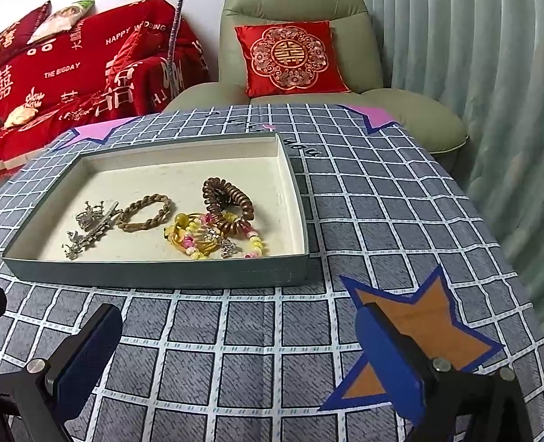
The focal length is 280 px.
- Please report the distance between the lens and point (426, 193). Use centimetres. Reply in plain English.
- In this image, the depth of point (426, 193) is roughly 31.7 cm.
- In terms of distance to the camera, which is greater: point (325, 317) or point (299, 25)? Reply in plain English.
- Given point (325, 317) and point (299, 25), the farther one from the lens is point (299, 25).
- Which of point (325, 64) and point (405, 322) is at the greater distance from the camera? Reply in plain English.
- Ranking point (325, 64) and point (405, 322) by depth, the farther comes out as point (325, 64).
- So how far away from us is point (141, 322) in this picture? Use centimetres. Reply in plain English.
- Point (141, 322) is at a depth of 18.0 cm.
